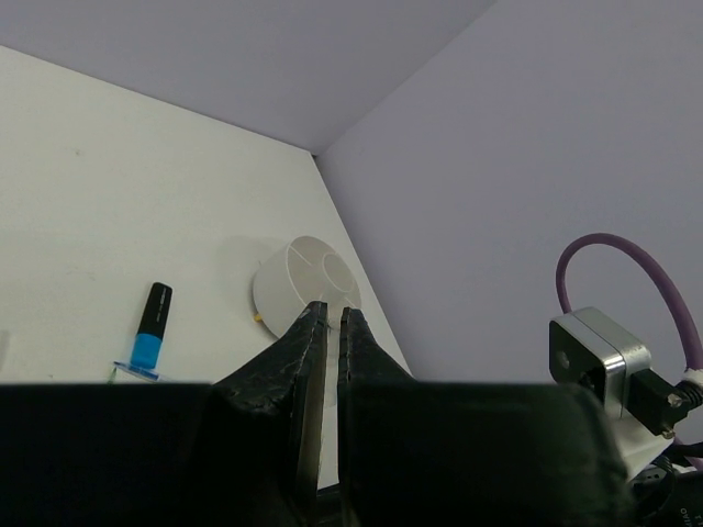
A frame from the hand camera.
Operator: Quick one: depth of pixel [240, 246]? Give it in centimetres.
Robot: Looks like 65.2 centimetres.
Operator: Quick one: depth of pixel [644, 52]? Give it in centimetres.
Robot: Looks like 66.4 centimetres.
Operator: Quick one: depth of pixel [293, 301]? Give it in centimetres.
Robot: Looks like 55.1 centimetres.
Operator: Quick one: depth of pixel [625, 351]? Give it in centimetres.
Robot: Looks like 18.9 centimetres.
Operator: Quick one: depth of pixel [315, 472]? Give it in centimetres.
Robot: Looks like 10.1 centimetres.
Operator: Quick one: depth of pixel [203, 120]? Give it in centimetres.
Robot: Looks like 74.2 centimetres.
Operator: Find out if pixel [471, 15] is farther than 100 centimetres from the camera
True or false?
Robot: false
